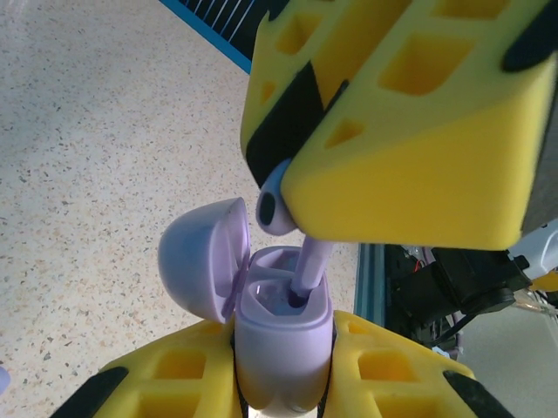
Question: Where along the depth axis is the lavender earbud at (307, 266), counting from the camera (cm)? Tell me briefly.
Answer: 7.3 cm, roughly.

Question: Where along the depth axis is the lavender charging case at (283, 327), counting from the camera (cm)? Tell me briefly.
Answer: 6.1 cm, roughly.

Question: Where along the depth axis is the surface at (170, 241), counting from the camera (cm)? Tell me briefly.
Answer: 7.1 cm, roughly.

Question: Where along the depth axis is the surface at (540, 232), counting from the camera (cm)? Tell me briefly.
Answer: 31.6 cm, roughly.

